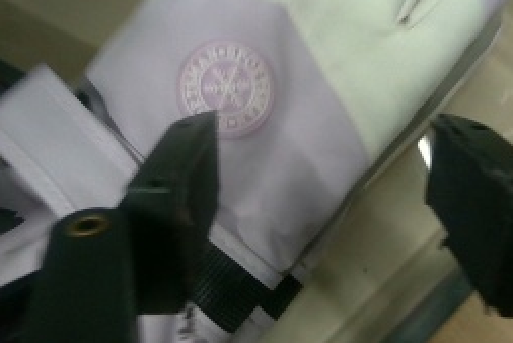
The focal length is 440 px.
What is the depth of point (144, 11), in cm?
14.9
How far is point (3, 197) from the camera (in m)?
0.134
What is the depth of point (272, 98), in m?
0.137
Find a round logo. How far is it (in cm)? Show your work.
Location: (226, 88)
Opposite edges: (183, 63), (269, 108)
Span in pixels = √((269 − 183)² + (108 − 63)²) = 97 px
Actual span ≈ 2.9 cm
Depth = focal length × actual span ÷ span in pixels = 440 × 2.9 ÷ 97 = 13.2 cm
